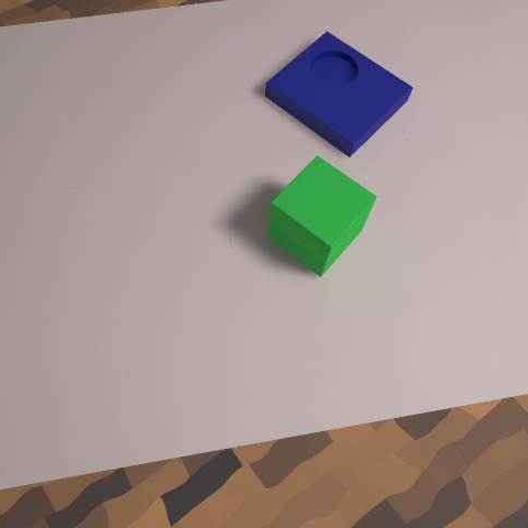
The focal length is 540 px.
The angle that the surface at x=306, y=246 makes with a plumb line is 0 degrees.
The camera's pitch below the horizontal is 66 degrees.
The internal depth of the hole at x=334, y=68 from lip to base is 5 millimeters.
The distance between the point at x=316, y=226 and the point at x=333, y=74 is 120 millimeters.
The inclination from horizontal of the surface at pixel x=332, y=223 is 0 degrees.
